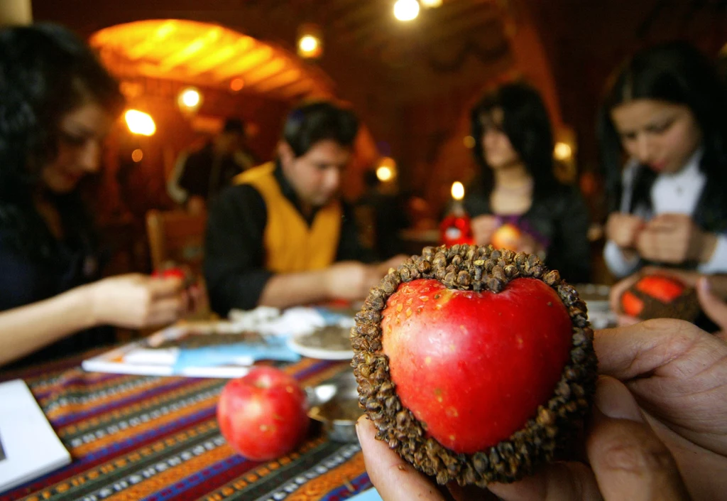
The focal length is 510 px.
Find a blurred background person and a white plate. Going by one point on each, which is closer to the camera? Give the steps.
Blurred background person: at (290, 223), depth: about 114.6 cm
White plate: at (321, 351), depth: about 65.4 cm
Depths: 65.4 < 114.6
Answer: white plate
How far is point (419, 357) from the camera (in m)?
0.305
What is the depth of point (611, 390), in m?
0.337
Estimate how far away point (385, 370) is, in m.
0.319
